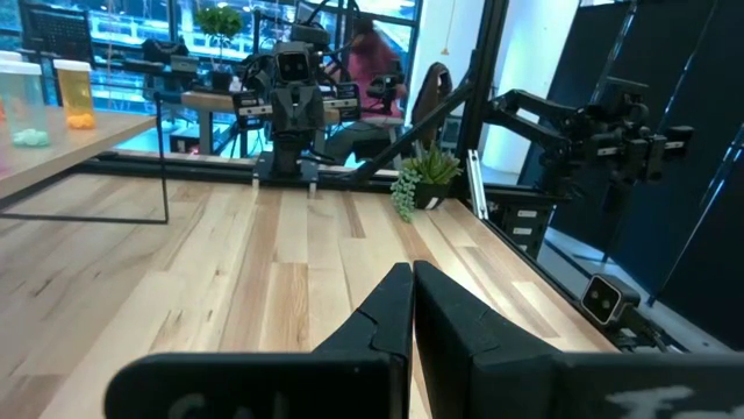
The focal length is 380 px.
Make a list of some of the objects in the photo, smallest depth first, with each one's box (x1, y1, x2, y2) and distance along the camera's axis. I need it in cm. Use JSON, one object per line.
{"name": "clear plastic cup", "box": [0, 61, 50, 147], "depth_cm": 27.9}
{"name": "clear plastic cup", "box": [53, 59, 95, 129], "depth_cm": 35.6}
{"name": "black square camera", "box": [581, 275, 641, 327], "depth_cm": 41.6}
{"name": "green potted succulent", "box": [392, 145, 462, 222], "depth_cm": 69.3}
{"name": "green potted succulent", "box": [195, 7, 243, 91], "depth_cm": 203.0}

